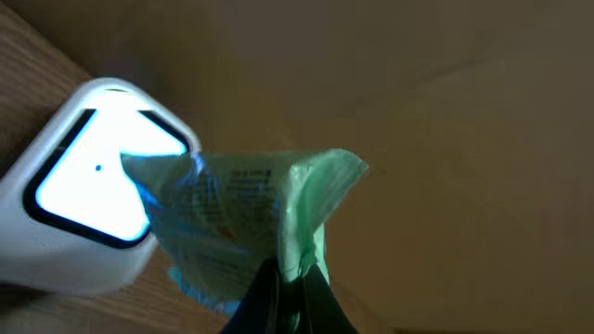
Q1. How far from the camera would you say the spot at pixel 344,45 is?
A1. Roughly 21.0 cm

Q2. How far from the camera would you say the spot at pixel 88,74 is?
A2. Roughly 25.2 cm

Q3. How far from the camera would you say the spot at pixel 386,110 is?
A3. Roughly 24.5 cm

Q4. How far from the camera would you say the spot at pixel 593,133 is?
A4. Roughly 22.9 cm

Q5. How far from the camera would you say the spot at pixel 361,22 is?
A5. Roughly 19.6 cm

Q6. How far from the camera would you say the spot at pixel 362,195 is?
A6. Roughly 32.9 cm

